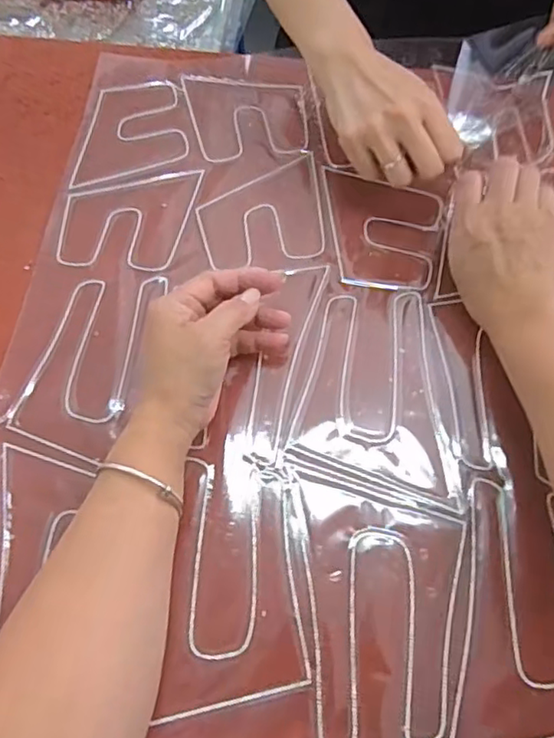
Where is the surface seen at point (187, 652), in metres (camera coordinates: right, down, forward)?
(-0.053, 0.167, 0.370)

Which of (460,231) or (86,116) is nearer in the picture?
(460,231)

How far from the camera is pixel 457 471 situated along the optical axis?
0.411 m

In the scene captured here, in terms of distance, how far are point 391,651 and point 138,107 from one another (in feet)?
1.587

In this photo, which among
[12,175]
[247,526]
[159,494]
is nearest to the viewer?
[159,494]

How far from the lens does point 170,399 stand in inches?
14.76

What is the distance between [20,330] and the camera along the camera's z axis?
464 mm

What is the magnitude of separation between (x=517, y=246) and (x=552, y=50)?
178 mm

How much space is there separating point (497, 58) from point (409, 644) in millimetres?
449

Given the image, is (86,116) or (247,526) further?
(86,116)

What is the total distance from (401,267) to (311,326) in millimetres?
89

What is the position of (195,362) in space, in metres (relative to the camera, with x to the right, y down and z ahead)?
(-0.049, -0.004, 0.371)

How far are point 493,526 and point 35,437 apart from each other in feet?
1.026

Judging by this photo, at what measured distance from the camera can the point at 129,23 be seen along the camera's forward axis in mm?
755

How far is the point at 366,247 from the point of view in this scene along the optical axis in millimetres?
484

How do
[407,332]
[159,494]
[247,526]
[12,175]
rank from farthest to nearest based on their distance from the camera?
1. [12,175]
2. [407,332]
3. [247,526]
4. [159,494]

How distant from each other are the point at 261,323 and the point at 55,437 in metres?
0.164

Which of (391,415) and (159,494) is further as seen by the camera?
(391,415)

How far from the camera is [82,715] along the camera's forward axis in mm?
312

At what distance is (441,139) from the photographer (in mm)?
441

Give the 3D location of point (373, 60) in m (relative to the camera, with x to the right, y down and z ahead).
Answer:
(0.073, -0.232, 0.447)

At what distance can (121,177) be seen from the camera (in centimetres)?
51.9

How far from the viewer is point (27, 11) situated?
0.765m
